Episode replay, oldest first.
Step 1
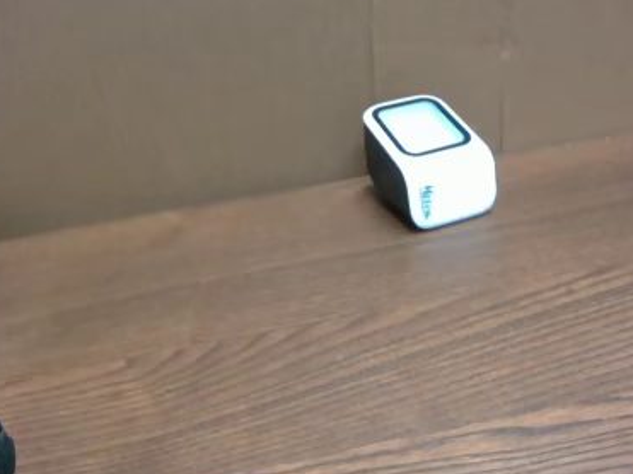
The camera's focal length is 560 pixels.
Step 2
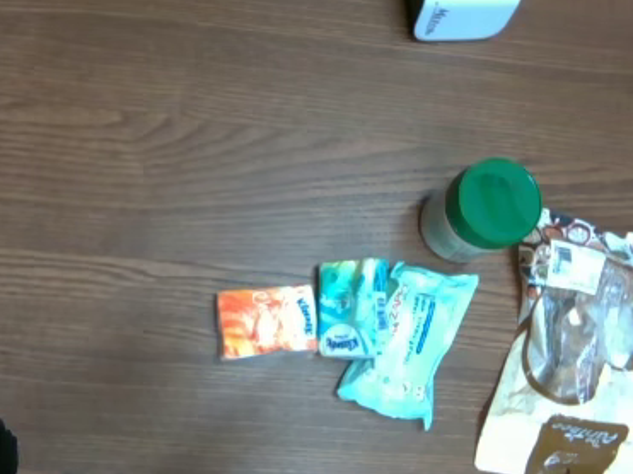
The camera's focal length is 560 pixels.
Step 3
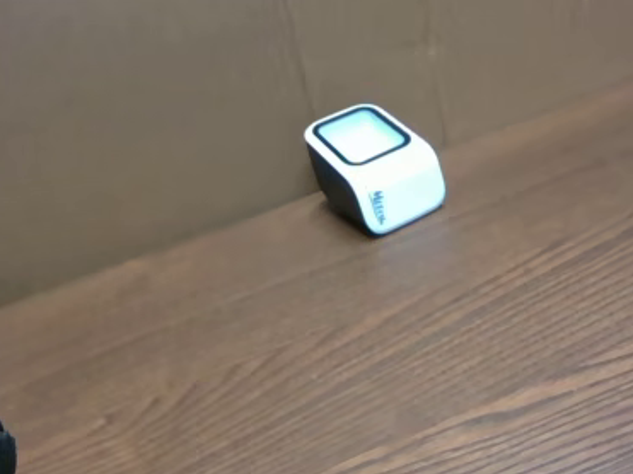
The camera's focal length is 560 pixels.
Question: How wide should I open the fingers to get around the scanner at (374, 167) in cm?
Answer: I'd put it at 11.0 cm.

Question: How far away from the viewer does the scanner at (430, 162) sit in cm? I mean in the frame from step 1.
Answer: Looks like 48.8 cm.

